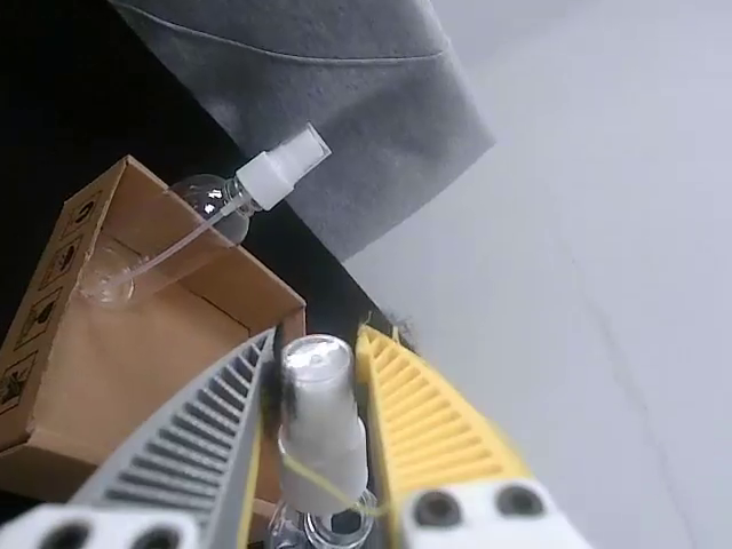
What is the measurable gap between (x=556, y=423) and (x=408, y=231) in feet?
1.23

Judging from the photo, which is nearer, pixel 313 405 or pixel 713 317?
pixel 313 405

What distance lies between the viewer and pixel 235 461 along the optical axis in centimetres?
9.2

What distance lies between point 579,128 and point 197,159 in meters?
0.62

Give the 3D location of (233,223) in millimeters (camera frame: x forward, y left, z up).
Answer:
(277, 64, 25)

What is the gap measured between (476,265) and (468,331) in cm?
10.5

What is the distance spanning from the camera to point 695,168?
28.97 inches

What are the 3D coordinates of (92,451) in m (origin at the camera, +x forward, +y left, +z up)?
(0.203, 0.101, -0.070)

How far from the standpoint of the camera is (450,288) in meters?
0.84

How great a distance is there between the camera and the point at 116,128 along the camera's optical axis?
373 mm

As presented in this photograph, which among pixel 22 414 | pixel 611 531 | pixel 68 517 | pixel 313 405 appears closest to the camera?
pixel 68 517

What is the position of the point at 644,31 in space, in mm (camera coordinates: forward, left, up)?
(795, -444, 366)

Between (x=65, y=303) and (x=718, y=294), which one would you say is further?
(x=718, y=294)

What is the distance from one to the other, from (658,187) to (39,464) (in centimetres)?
80.9

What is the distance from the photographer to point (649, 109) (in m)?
0.77

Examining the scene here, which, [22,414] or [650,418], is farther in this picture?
[650,418]

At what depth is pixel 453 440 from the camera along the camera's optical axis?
9.4cm

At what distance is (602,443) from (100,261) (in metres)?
0.70

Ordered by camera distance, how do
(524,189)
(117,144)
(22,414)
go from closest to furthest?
(22,414) < (117,144) < (524,189)

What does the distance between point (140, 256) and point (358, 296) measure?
0.36 meters

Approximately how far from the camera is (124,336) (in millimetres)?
299

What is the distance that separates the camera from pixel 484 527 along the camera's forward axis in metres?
0.07

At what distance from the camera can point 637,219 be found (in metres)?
0.76
